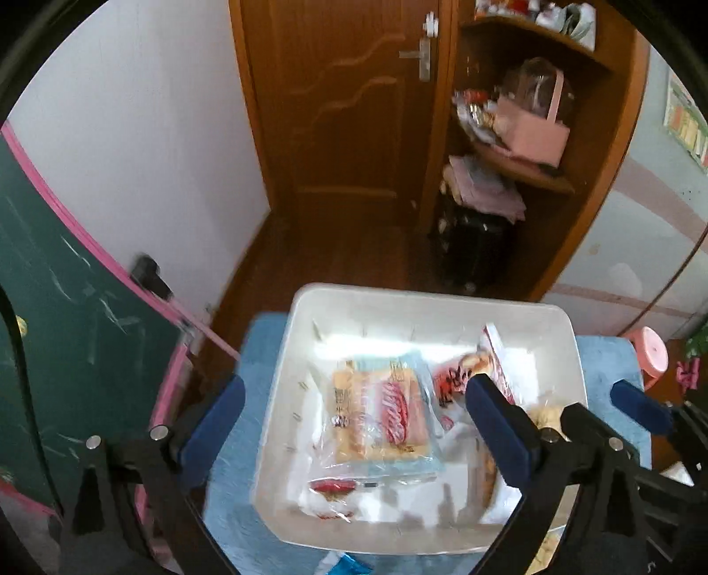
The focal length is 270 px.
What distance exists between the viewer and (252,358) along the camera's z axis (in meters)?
0.33

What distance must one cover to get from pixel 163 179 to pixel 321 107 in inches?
29.42

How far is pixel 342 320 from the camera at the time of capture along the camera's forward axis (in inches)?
12.41

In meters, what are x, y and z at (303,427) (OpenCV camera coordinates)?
(-0.053, 0.142, 0.277)

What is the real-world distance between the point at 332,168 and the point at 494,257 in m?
0.88

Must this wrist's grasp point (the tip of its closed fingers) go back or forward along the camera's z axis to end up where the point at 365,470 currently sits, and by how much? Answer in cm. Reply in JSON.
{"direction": "forward", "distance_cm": 8.5}

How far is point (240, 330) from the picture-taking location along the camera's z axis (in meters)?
1.12

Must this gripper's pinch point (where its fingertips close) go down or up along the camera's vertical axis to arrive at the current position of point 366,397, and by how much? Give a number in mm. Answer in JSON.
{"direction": "down", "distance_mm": 61}

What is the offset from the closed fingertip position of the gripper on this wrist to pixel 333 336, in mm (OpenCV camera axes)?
(-23, 11, 210)

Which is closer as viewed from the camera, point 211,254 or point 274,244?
point 211,254

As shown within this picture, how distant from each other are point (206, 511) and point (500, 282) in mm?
1245

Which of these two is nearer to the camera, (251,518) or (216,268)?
(251,518)

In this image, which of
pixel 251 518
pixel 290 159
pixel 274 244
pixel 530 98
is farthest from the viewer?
pixel 274 244

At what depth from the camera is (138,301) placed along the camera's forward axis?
0.40 meters

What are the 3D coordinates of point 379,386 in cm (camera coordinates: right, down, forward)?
(2.7, 8.6, 26.1)

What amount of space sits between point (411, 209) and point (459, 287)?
1.633 feet

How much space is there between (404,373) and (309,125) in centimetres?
123.0

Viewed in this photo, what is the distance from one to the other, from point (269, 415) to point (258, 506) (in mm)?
83

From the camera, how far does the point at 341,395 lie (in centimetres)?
25.2

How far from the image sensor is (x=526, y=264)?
2.804 feet

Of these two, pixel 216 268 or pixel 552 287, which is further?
pixel 216 268

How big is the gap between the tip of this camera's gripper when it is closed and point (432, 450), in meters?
0.17

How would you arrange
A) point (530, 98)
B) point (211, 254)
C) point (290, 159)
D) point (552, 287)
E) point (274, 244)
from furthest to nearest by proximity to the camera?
point (274, 244) → point (290, 159) → point (211, 254) → point (552, 287) → point (530, 98)

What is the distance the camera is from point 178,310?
18.92 inches

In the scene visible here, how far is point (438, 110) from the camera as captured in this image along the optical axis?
904mm

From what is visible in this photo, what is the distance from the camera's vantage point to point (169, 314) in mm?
464

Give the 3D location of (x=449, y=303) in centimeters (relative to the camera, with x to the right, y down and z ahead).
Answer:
(10.1, 0.3, 26.9)
